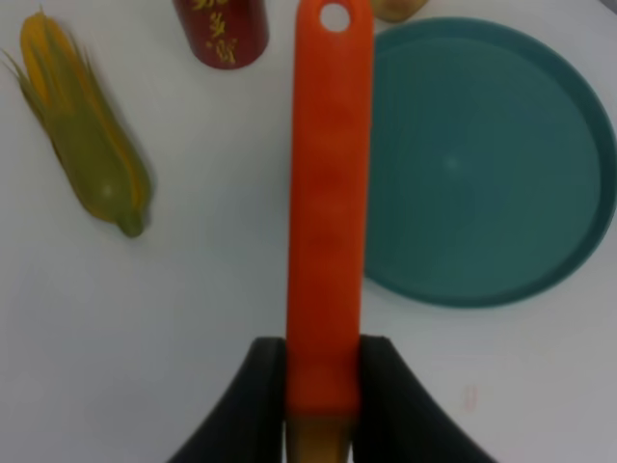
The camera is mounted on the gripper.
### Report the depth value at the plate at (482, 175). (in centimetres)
~41.6 centimetres

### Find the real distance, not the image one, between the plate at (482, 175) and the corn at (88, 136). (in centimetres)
~27.3 centimetres

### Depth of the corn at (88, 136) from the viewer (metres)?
~0.389 metres

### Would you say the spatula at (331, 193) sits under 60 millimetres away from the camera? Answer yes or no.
no

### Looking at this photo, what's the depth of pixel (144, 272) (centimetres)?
~40.3 centimetres

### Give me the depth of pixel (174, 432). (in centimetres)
~36.9 centimetres

